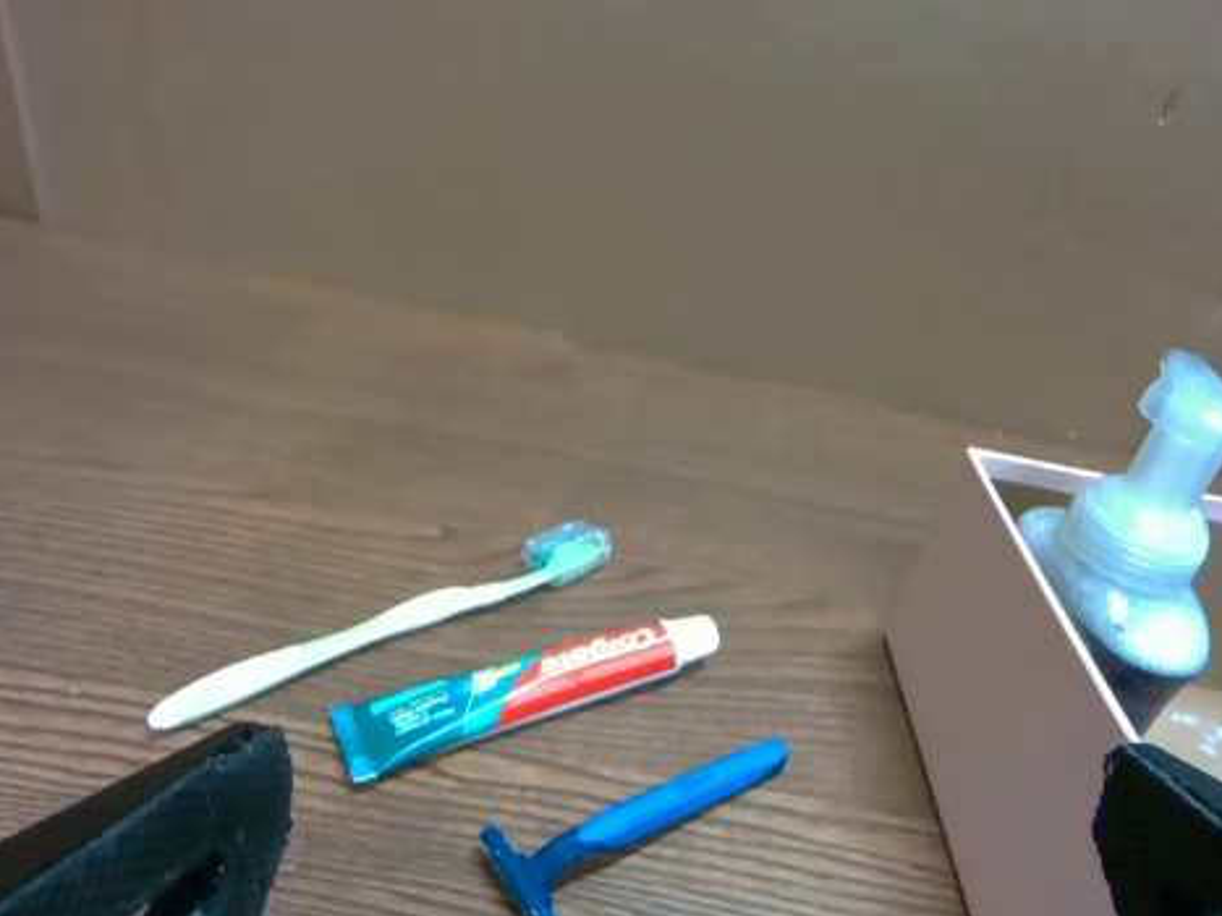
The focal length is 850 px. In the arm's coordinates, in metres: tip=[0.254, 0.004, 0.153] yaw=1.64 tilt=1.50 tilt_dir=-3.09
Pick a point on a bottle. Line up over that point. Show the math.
Bottle: at (1121, 548)
Spot straight below the gripper: below the picture
Offset right in the picture ~ 0.149 m
Offset up in the picture ~ 0.154 m
Picture right, in the arm's axes = (cos(yaw), sin(yaw)) = (cos(1.64), sin(1.64)) = (-0.069, 0.998)
Picture up, in the arm's axes = (-sin(yaw), cos(yaw)) = (-0.998, -0.069)
Move = offset right * picture right + offset up * picture up = 0.149 * (-0.069, 0.998) + 0.154 * (-0.998, -0.069) = (-0.164, 0.138) m
Goal = tip + move = (0.254, 0.004) + (-0.164, 0.138) = (0.090, 0.142) m
Length of the move = sqrt((-0.164)**2 + 0.138**2) = 0.214 m
Already lined up (within 0.02 m)? 0.214 >= 0.02, so no
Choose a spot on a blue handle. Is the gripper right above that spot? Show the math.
Blue handle: at (749, 768)
Spot straight below the gripper: below the picture
Offset right in the picture ~ 0.057 m
Offset up in the picture ~ 0.141 m
Picture right, in the arm's axes = (cos(yaw), sin(yaw)) = (cos(1.64), sin(1.64)) = (-0.069, 0.998)
Picture up, in the arm's axes = (-sin(yaw), cos(yaw)) = (-0.998, -0.069)
Move = offset right * picture right + offset up * picture up = 0.057 * (-0.069, 0.998) + 0.141 * (-0.998, -0.069) = (-0.145, 0.047) m
Goal = tip + move = (0.254, 0.004) + (-0.145, 0.047) = (0.109, 0.051) m
Length of the move = sqrt((-0.145)**2 + 0.047**2) = 0.152 m
Lined up (within 0.02 m)? 0.152 >= 0.02, so no
